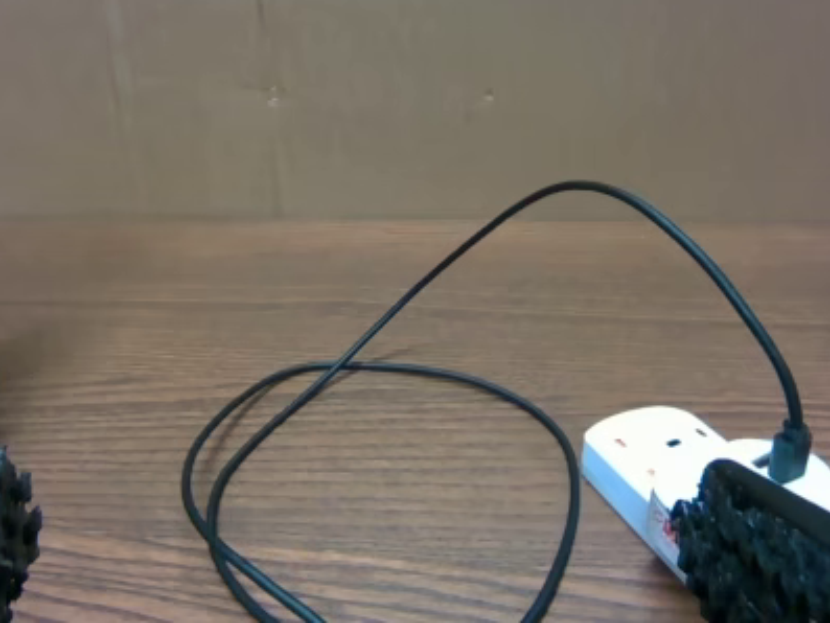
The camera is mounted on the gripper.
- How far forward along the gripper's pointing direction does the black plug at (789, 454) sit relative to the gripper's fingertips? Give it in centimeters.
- 12.5 cm
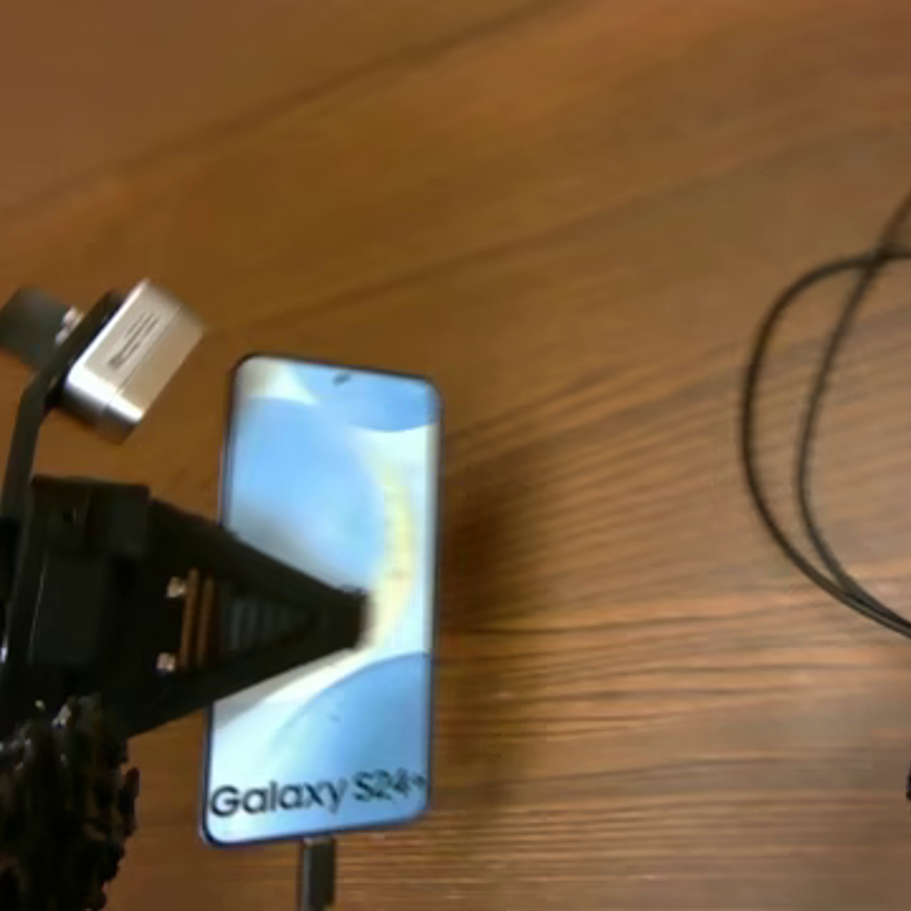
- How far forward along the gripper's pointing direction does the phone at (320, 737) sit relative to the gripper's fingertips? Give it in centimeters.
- 13.0 cm
